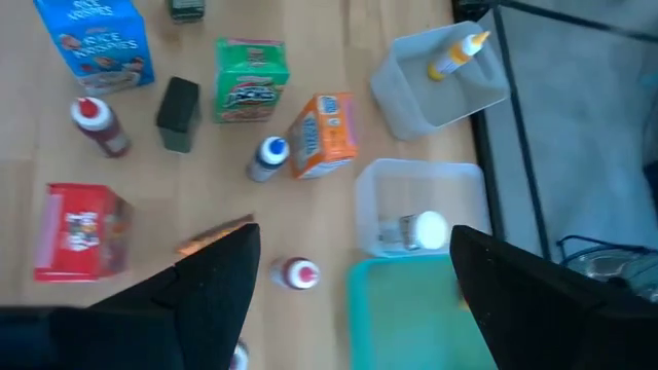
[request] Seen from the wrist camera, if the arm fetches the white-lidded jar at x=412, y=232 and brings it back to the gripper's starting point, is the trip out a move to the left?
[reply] no
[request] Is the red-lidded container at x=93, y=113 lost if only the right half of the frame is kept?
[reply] yes
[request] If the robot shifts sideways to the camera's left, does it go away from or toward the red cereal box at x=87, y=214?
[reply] toward
